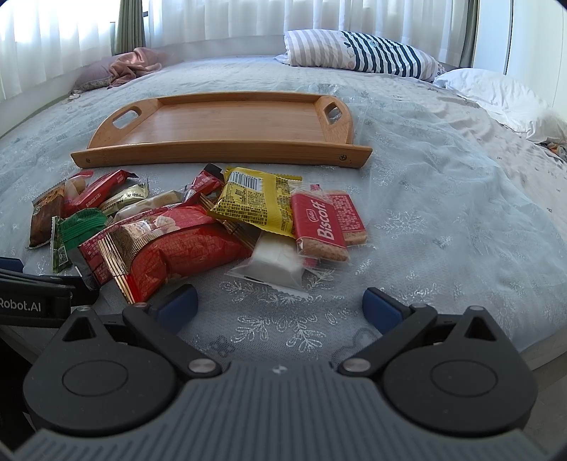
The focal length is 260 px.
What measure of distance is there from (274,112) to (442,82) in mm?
1176

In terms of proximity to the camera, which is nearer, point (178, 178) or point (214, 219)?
point (214, 219)

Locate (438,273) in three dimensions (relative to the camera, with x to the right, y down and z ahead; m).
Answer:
(0.108, 0.032, 0.157)

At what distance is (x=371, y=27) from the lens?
1.275 meters

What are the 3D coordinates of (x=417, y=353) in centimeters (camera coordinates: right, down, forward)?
(3.6, 3.3, 5.7)

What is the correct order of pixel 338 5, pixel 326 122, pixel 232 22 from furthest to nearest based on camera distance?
pixel 232 22 → pixel 338 5 → pixel 326 122

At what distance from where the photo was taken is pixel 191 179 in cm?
24.9

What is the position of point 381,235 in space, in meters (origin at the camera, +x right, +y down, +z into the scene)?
(0.075, 0.007, 0.188)

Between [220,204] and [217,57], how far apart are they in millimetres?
1731

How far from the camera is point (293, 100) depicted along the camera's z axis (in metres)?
0.454

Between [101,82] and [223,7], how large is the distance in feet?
3.037

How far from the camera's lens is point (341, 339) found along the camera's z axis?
13.2cm

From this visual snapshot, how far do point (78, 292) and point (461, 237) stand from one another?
288 mm

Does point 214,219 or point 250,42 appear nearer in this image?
point 214,219

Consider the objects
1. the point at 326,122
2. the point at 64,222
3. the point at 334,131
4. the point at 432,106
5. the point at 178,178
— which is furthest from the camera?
the point at 432,106

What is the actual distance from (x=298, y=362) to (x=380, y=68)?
4.498 feet

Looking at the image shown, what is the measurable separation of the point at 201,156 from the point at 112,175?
0.325 ft

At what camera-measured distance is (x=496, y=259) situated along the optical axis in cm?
16.7

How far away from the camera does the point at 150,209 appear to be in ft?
0.602

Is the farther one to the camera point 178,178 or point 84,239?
point 178,178

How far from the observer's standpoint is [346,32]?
1.177 meters

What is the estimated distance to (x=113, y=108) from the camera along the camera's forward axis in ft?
1.633

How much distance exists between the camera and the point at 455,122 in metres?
0.495
